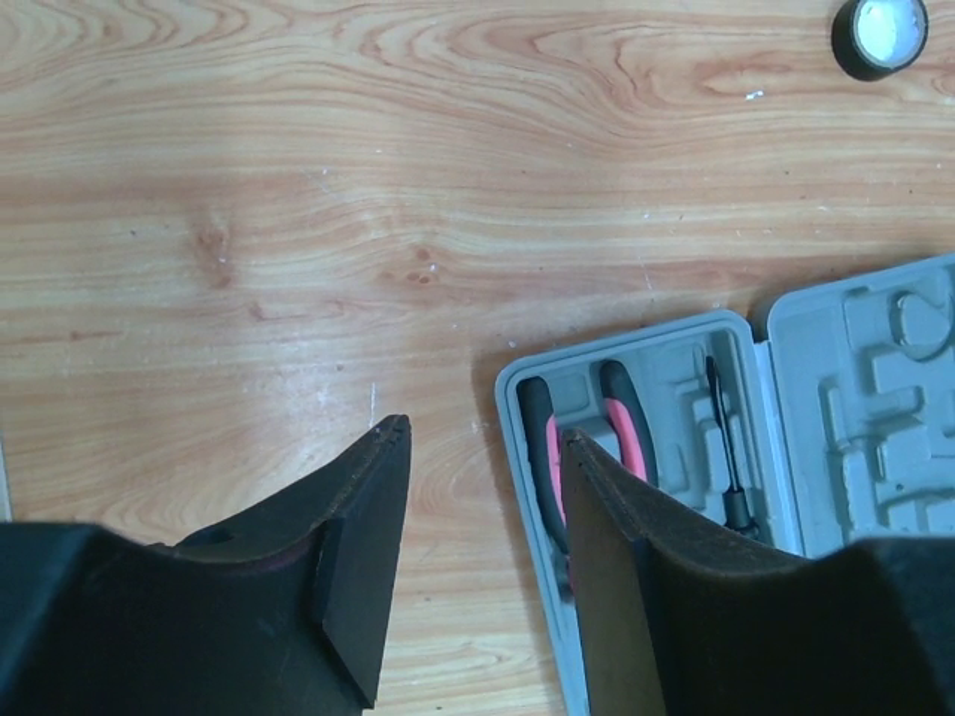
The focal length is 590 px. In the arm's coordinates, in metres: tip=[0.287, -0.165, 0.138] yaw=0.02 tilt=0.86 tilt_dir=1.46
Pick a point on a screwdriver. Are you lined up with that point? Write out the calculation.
Screwdriver: pixel (731, 498)
Where the gripper would land if it went straight down: (450, 395)
Error right in the image ≈ 0.135 m
Error up in the image ≈ -0.048 m
Image right, in the arm's axes = (cos(yaw), sin(yaw)) = (cos(0.02), sin(0.02)) = (1.000, 0.020)
Image up, in the arm's axes = (-sin(yaw), cos(yaw)) = (-0.020, 1.000)
Move = error right * image right + error up * image up = 0.135 * (1.000, 0.020) + (-0.048) * (-0.020, 1.000) = (0.136, -0.045) m
New position = tip + move = (0.287, -0.165) + (0.136, -0.045) = (0.423, -0.210) m
Distance to move = sqrt(0.136^2 + (-0.045)^2) = 0.143 m
Lined up (within 0.02 m)? 0.143 >= 0.02, so no
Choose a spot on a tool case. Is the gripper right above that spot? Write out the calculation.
Tool case: pixel (840, 372)
Where the gripper would land if it went straight down: (450, 395)
Error right in the image ≈ 0.197 m
Error up in the image ≈ 0.014 m
Image right, in the arm's axes = (cos(yaw), sin(yaw)) = (cos(0.02), sin(0.02)) = (1.000, 0.020)
Image up, in the arm's axes = (-sin(yaw), cos(yaw)) = (-0.020, 1.000)
Move = error right * image right + error up * image up = 0.197 * (1.000, 0.020) + 0.014 * (-0.020, 1.000) = (0.197, 0.018) m
New position = tip + move = (0.287, -0.165) + (0.197, 0.018) = (0.484, -0.147) m
Distance to move = sqrt(0.197^2 + 0.018^2) = 0.198 m
Lined up (within 0.02 m)? 0.198 >= 0.02, so no
